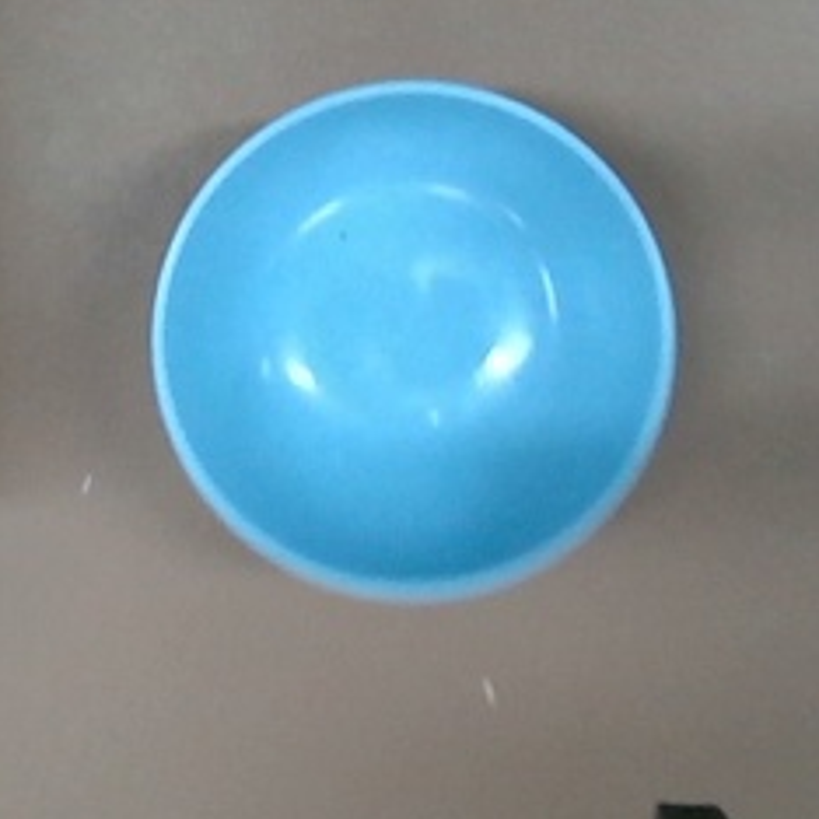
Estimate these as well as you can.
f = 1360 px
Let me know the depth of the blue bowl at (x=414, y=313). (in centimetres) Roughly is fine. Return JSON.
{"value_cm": 39}
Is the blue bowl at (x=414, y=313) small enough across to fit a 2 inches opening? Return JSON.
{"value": false}
